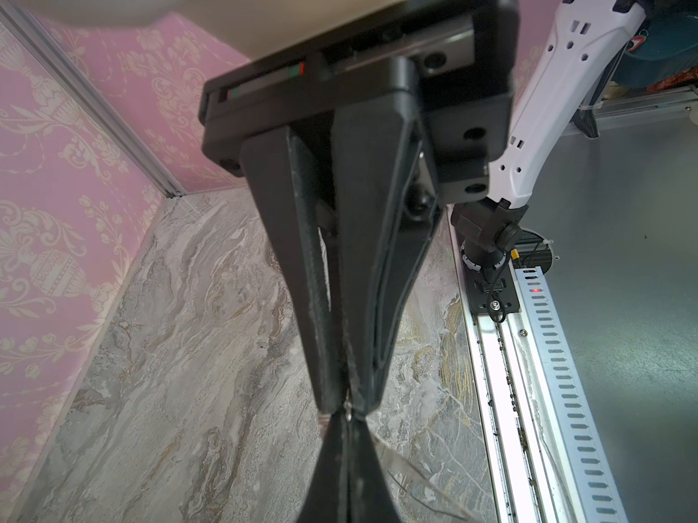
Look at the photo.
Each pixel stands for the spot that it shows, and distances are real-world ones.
As the crow flies, the point at (667, 478) to the point at (671, 73) is 660 millimeters.
The point at (401, 302) sits 105 millimeters from the camera.
The point at (66, 465) is at a depth of 486 millimeters.
